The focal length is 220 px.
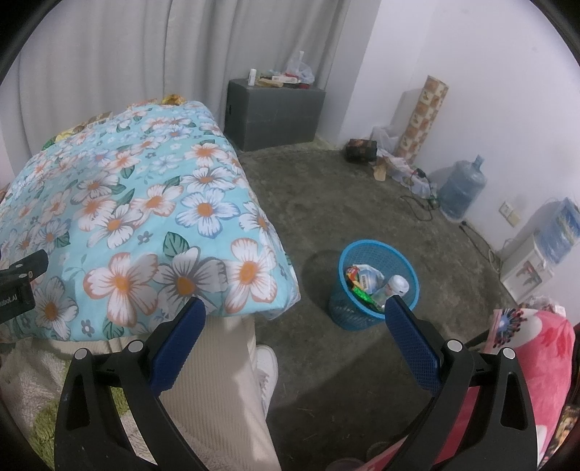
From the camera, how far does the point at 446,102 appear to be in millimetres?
1094

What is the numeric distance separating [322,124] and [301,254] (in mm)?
1117

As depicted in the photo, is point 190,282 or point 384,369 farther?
point 384,369

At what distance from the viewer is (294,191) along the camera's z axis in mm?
1075

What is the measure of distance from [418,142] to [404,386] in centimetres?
149.8

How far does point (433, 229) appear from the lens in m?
1.13

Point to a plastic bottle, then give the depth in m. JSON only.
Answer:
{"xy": [393, 288], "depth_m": 0.594}

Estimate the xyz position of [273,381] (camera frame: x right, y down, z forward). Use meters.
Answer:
(-0.058, 0.368, 0.487)

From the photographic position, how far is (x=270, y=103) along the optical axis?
1080mm

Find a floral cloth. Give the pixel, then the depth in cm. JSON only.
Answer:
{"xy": [145, 217], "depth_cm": 20.1}

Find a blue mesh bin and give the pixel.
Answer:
[344, 315]

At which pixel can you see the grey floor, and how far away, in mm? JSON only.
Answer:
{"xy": [326, 203], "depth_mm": 1061}

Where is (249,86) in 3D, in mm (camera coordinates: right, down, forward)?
(-255, -834, 1002)

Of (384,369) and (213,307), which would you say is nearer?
(213,307)

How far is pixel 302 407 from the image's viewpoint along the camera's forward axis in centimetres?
49.7

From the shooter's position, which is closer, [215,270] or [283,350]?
[215,270]

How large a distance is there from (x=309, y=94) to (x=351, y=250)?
1063mm

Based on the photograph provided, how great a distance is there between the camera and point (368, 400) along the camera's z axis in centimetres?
52.6

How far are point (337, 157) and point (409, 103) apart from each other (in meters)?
0.83

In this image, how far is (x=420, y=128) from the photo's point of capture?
1.24 meters

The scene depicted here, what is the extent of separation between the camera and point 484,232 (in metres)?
1.20
